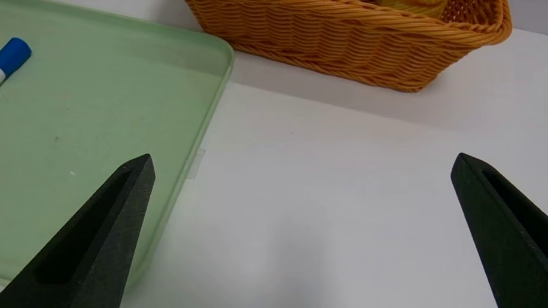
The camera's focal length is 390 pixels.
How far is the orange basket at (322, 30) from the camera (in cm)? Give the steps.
Physical span ≈ 25.9 cm
Opposite edges: (203, 28), (511, 28)
Apparent span = 511 − 203 = 308 px
Distance = focal length × physical span ÷ apparent span = 390 × 25.9 ÷ 308 = 32.8 cm
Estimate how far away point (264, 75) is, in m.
0.366
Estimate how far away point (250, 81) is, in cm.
36.0
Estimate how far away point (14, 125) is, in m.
0.299
